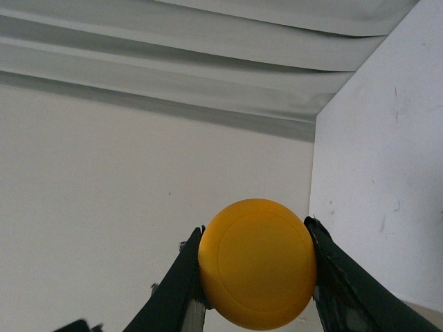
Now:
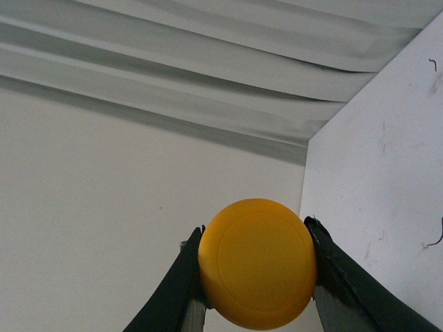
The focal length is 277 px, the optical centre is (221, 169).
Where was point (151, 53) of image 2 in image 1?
[147, 34]
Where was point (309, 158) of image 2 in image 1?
[317, 133]
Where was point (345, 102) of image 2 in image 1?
[354, 71]
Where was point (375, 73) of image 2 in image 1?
[385, 36]
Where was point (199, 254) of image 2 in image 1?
on the gripper
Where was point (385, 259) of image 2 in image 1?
[402, 230]
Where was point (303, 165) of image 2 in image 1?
[312, 142]
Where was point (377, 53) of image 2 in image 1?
[386, 13]
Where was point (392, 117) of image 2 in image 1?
[404, 81]
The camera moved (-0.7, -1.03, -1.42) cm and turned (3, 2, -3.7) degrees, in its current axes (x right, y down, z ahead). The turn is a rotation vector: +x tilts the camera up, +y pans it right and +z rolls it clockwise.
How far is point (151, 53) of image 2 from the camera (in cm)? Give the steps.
Match in image 1: (147, 34)
Lens distortion: small
With the camera's turn undone = (147, 34) rotated by (-3, -2, 3.7) degrees = (147, 46)
Parallax in y = 46 - 53 = -7 px, too small to triangulate
Depth ≈ 58.3 cm
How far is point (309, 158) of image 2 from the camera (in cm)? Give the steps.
Match in image 1: (317, 133)
Lens distortion: small
With the camera's turn undone = (317, 133) rotated by (-3, -2, 3.7) degrees = (307, 154)
Parallax in y = 154 - 158 = -4 px, too small to triangulate
Depth ≈ 86.1 cm
